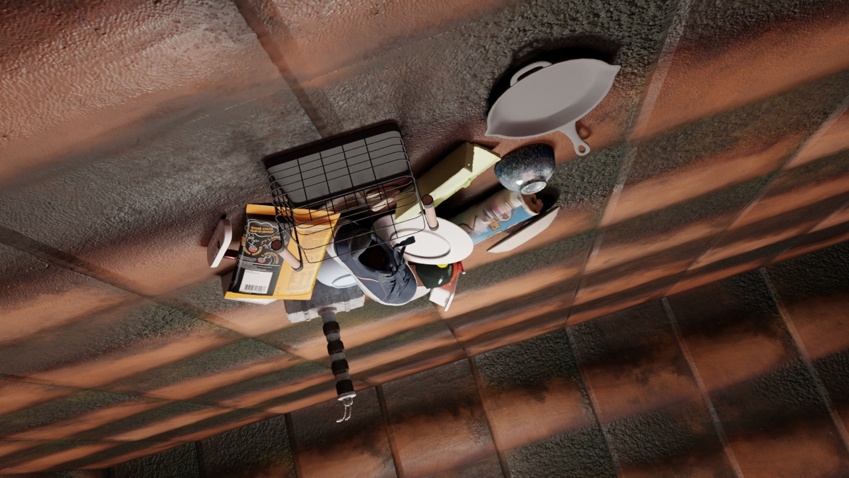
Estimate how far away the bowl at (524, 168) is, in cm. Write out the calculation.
Edges: (494, 167), (555, 167)
Actual size ≈ 11.1 cm
Apparent size = 555 − 494 = 61 px
Focal length ≈ 610 px
Depth = focal length × actual size / apparent size = 610 × 11.1 / 61 = 111.0 cm
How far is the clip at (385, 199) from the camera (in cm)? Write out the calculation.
Edges: (367, 201), (397, 187)
Actual size ≈ 5.9 cm
Apparent size = √((397 − 367)² + (201 − 187)²) = 33 px
Depth = focal length × actual size / apparent size = 610 × 5.9 / 33 = 109.1 cm
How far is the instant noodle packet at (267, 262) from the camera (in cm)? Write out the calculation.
Edges: (225, 297), (339, 214)
Actual size ≈ 25.4 cm
Apparent size = √((339 − 225)² + (297 − 214)²) = 141 px
Depth = focal length × actual size / apparent size = 610 × 25.4 / 141 = 109.9 cm
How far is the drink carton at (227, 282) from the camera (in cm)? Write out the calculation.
Edges: (222, 275), (267, 304)
Actual size ≈ 11.1 cm
Apparent size = √((267 − 222)² + (304 − 275)²) = 54 px
Depth = focal length × actual size / apparent size = 610 × 11.1 / 54 = 125.4 cm
